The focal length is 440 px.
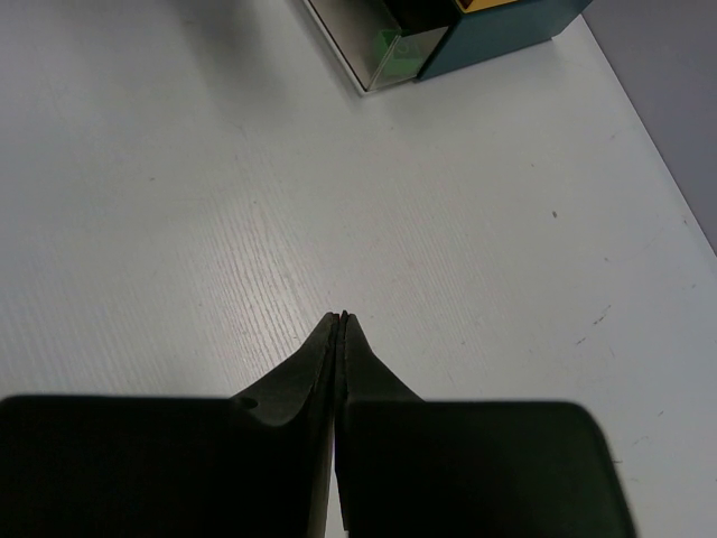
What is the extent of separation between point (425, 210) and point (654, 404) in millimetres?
292

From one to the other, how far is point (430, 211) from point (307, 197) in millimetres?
111

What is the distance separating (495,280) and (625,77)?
1.223 feet

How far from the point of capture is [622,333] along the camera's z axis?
1.403 feet

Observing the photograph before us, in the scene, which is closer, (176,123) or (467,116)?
(176,123)

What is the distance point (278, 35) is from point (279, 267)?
0.212 meters

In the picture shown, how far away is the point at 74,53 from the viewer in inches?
12.23

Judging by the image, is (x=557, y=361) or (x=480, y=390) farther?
(x=557, y=361)

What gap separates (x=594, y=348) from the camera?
1.343ft

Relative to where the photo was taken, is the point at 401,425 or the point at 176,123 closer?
the point at 401,425

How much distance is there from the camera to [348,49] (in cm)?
40.2

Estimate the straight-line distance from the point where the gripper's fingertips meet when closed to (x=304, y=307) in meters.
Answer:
0.173

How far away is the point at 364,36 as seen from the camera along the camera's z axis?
0.412 meters

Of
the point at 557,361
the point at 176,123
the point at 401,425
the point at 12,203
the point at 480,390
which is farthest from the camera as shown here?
the point at 557,361

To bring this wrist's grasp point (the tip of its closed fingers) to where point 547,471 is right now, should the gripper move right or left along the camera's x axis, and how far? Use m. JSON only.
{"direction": "right", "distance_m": 0.020}

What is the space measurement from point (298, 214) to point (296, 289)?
0.060 meters

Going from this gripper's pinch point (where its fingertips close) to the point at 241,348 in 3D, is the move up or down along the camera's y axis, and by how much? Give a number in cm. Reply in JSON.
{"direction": "down", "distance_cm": 3.2}

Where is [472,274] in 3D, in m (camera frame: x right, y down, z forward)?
(0.099, -0.001, 0.382)

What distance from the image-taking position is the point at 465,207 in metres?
0.401

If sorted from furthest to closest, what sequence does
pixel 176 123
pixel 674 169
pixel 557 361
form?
pixel 674 169 → pixel 557 361 → pixel 176 123

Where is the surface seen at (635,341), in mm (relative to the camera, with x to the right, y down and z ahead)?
(275, 65, 431)

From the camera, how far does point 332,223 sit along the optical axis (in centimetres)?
34.6

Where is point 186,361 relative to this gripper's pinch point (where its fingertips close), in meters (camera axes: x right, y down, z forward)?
(-0.104, 0.038, 0.131)

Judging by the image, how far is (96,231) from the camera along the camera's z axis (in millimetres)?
283

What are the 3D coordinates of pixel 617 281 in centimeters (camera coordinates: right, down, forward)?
(26.6, 0.6, 44.6)

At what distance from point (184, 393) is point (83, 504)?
268 millimetres

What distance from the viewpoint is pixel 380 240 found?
358 mm
